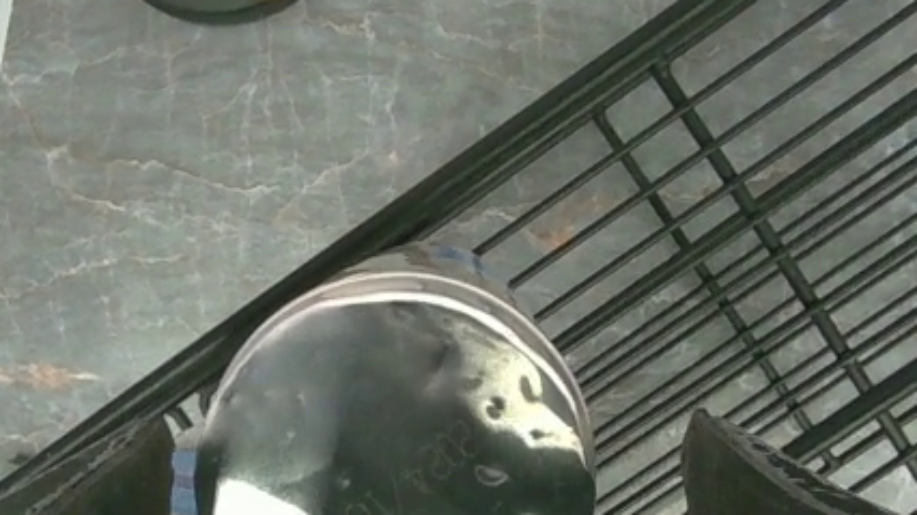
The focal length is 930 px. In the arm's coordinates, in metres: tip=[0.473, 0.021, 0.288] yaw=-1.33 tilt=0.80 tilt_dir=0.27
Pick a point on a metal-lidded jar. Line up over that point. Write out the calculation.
Metal-lidded jar: at (397, 488)
Going straight down, the gripper lands at: (426, 437)
Offset right in the image ≈ -0.004 m
Offset up in the image ≈ -0.002 m
Image right, in the arm's axes = (cos(yaw), sin(yaw)) = (cos(-1.33), sin(-1.33)) = (0.238, -0.971)
Image up, in the arm's axes = (-sin(yaw), cos(yaw)) = (0.971, 0.238)
Move = offset right · image right + offset up · image up = -0.004 · (0.238, -0.971) + (-0.002) · (0.971, 0.238) = (-0.003, 0.003) m
Goal = tip + move = (0.473, 0.021) + (-0.003, 0.003) = (0.470, 0.024) m
Length of the move = √((-0.003)² + 0.003²) = 0.004 m
Lined up before moving (within 0.02 m)? 0.004 < 0.02, so yes
